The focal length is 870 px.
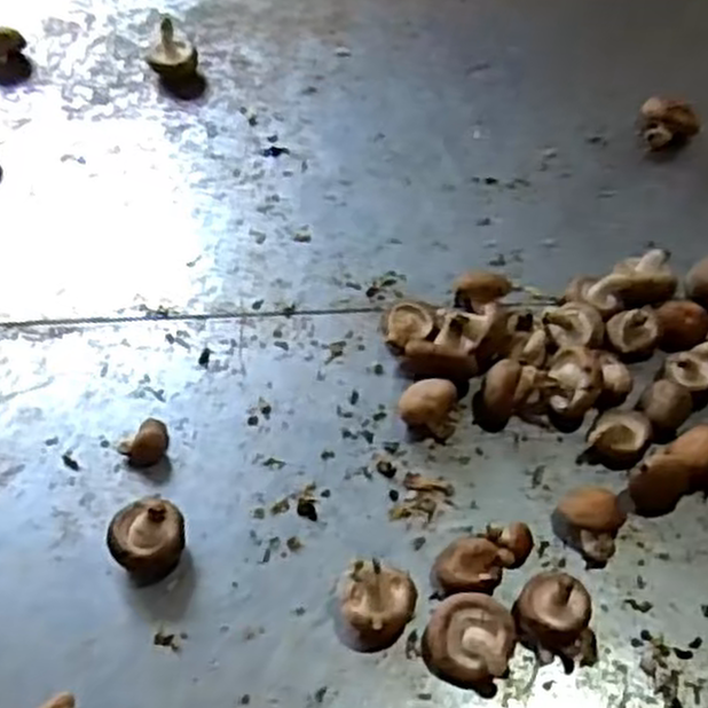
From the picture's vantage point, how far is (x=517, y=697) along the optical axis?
511 mm

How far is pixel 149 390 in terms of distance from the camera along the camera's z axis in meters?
0.661

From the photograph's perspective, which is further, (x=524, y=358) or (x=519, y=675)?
(x=524, y=358)

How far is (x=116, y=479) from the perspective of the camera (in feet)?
1.998

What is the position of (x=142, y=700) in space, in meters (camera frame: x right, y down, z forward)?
(-0.126, 0.206, 0.514)

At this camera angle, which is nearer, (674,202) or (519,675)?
(519,675)

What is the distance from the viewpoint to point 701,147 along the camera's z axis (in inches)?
34.06

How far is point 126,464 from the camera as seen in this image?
2.031 feet

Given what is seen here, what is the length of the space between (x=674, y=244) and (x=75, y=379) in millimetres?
521

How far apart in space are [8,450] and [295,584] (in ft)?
0.735

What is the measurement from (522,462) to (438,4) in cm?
62.8

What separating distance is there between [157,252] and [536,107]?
0.421m

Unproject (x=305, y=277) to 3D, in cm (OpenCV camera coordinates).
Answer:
(-4.0, -6.2, 74.4)

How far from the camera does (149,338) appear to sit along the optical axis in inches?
27.30

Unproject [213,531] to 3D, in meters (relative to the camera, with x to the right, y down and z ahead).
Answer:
(-0.094, 0.119, 0.588)

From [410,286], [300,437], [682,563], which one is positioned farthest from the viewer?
[410,286]

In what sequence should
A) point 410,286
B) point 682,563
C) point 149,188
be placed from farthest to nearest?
point 149,188 → point 410,286 → point 682,563

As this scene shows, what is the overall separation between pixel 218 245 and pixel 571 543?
0.390 metres

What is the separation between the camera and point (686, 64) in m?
0.961

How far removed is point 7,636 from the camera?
0.537 meters

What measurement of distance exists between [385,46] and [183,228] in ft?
1.150

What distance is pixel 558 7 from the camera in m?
1.051

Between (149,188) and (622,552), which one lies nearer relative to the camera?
(622,552)
